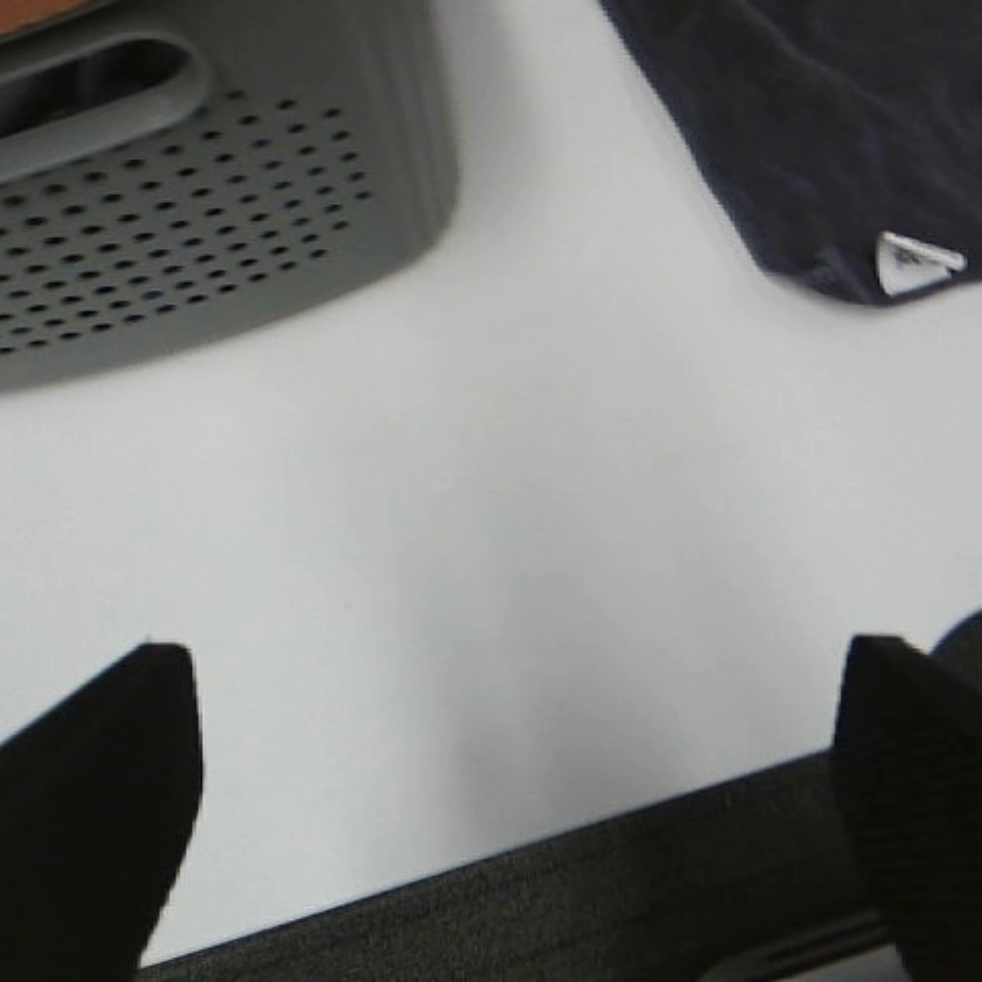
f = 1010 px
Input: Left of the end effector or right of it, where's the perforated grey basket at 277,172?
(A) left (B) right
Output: A
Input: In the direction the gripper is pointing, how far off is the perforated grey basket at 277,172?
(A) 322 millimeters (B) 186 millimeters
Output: B
